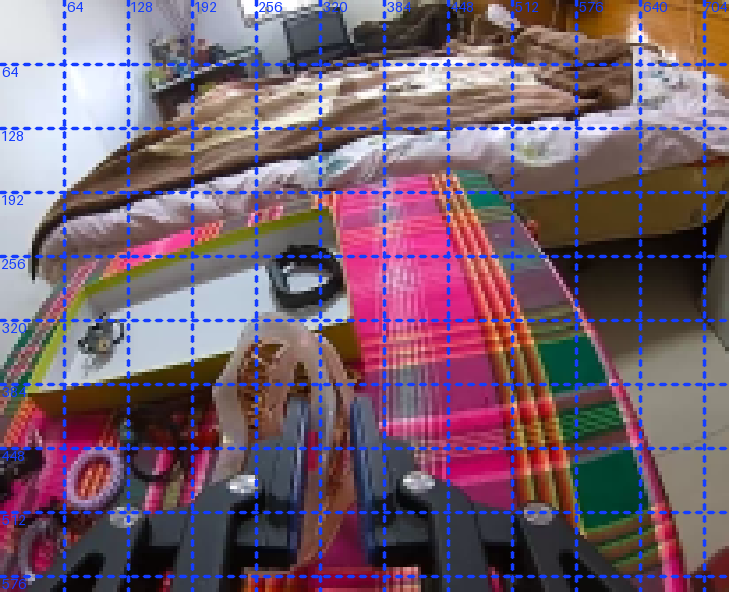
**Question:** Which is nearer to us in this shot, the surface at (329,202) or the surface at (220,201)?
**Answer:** The surface at (329,202)

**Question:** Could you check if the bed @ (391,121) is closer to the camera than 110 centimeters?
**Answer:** Yes

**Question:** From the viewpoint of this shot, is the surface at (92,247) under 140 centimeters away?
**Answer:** Yes

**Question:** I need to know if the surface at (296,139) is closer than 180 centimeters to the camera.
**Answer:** Yes

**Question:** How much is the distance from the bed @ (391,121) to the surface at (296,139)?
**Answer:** 21.1 centimeters

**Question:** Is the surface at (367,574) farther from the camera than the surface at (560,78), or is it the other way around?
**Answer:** The surface at (560,78)

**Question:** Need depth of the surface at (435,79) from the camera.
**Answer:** 109.0 centimeters

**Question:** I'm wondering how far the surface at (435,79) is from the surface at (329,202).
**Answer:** 93.6 centimeters

